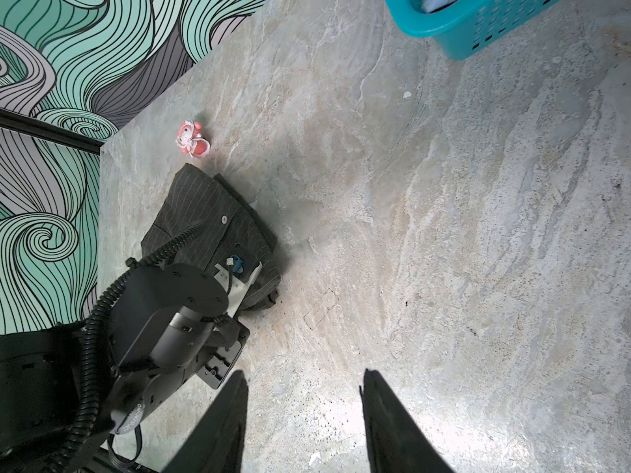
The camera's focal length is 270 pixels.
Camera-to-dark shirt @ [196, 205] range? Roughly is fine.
39 cm.
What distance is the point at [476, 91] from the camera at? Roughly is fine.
27 cm.
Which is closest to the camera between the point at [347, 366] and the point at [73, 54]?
The point at [347, 366].
